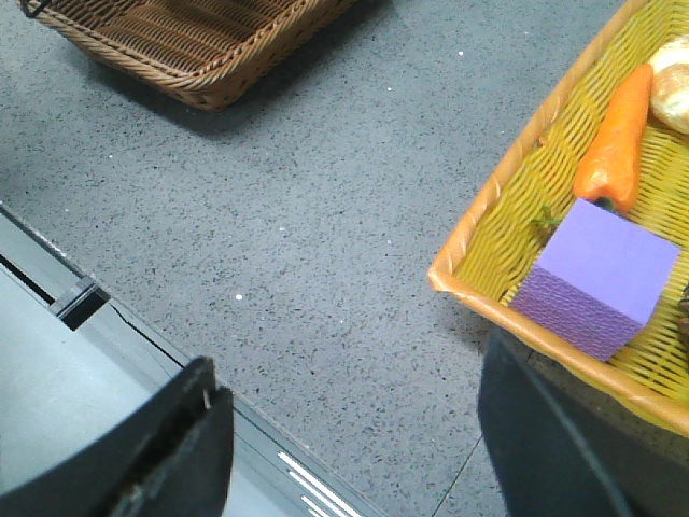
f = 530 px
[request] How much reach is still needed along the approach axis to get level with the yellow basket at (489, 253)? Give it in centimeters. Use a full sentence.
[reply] The gripper's remaining advance to be level with the yellow basket at (489, 253) is 20.1 cm.
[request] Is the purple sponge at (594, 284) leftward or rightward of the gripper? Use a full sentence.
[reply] With the gripper as reference, the purple sponge at (594, 284) sits to the right.
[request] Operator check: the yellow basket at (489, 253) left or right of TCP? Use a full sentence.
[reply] To grasp the yellow basket at (489, 253), the jaws have to slide right.
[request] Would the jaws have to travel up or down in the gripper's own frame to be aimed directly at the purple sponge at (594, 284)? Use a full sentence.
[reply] In the end effector's frame, pointing straight at the purple sponge at (594, 284) requires the gripper to move down.
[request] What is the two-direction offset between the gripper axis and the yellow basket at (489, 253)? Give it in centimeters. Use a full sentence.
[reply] Aligning the claw with the yellow basket at (489, 253) in the tool frame takes 8.5 cm to the right and 4.6 cm down.
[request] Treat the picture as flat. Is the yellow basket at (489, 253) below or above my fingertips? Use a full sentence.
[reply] In the picture, the yellow basket at (489, 253) is above the fingertips.
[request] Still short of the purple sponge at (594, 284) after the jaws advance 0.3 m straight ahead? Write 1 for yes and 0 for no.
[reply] 0
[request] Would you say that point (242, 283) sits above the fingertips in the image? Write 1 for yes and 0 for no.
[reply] 1.
